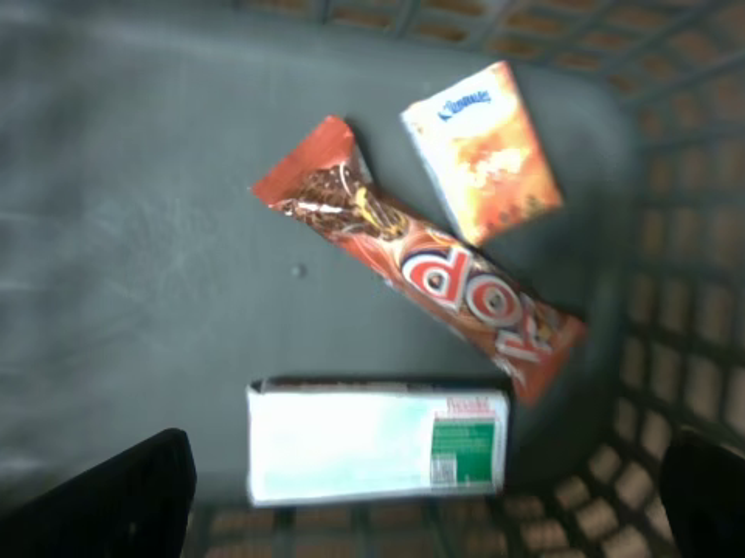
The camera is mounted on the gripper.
In the gripper's forward direction, the gap from the tips to the crinkly brown-and-red plastic snack packet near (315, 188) measures fifteen centimetres.
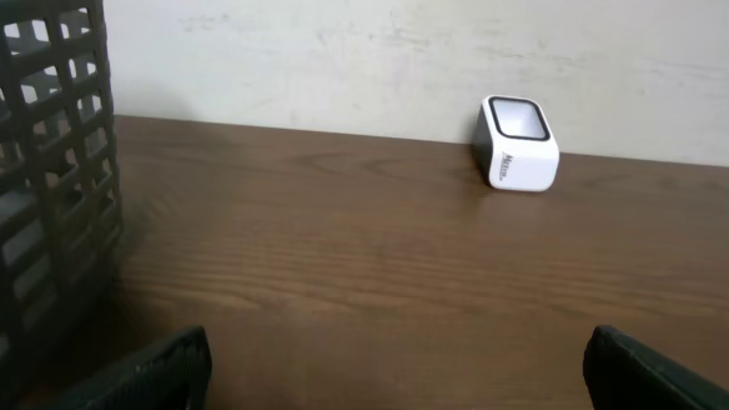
In the gripper's forward direction, the gap from the tips to the basket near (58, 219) measures thirteen centimetres.
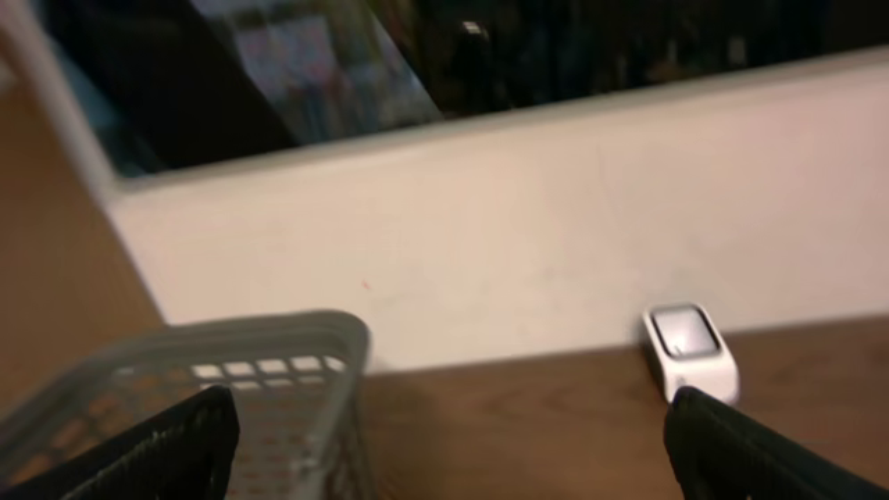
In the gripper's forward direction, the gap from the tips to the grey basket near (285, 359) measures twenty-seven centimetres.
